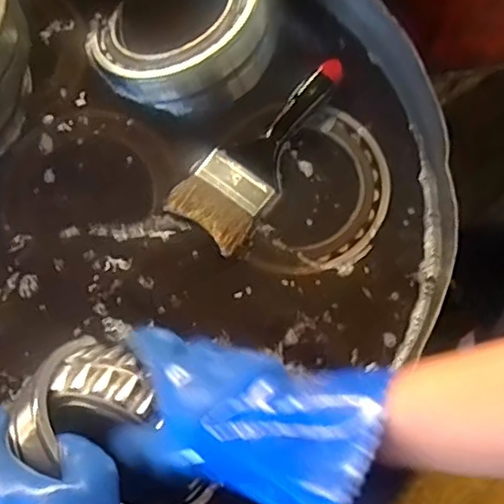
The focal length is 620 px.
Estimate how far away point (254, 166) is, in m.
0.548
